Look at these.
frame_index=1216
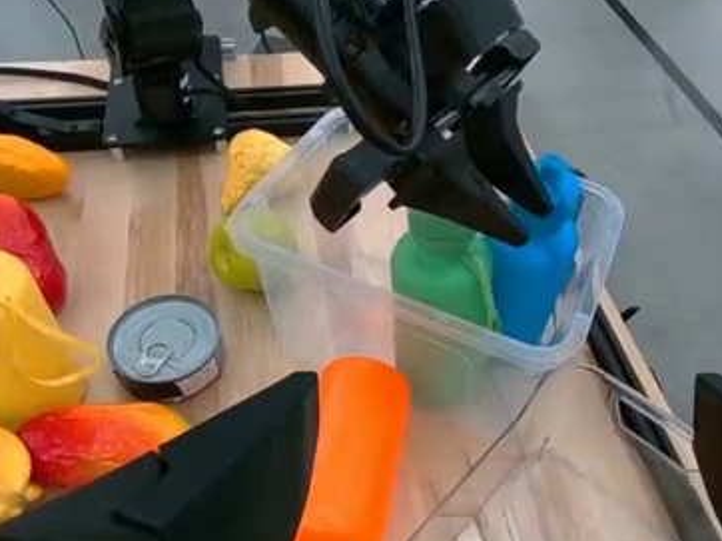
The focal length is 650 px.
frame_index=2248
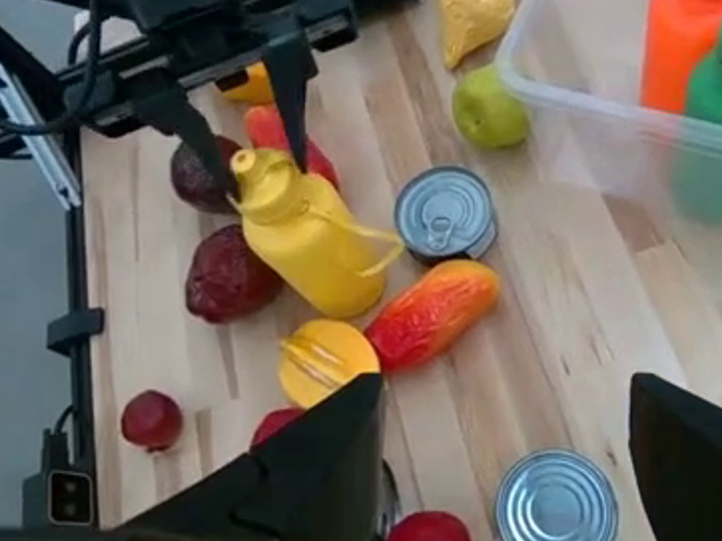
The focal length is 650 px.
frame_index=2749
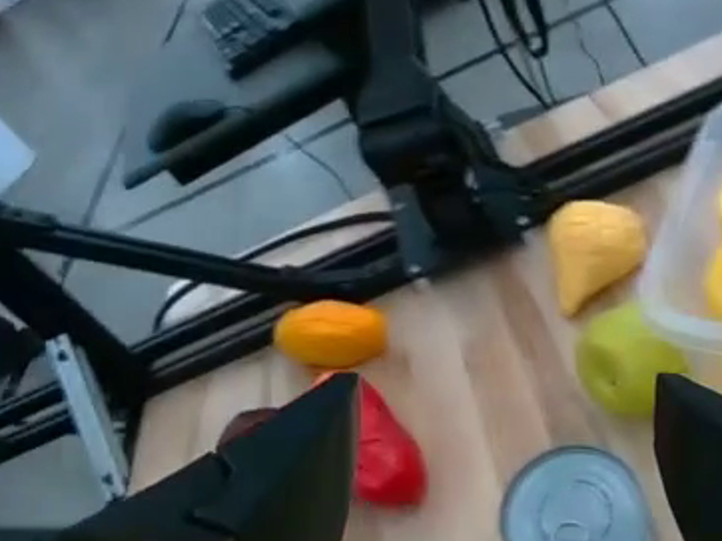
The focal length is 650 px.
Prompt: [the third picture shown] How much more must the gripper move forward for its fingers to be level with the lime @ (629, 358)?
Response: ~258 mm

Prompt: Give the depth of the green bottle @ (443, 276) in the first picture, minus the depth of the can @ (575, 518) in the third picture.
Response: 69 mm

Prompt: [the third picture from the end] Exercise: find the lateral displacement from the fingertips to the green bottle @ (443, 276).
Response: Left: 12 mm

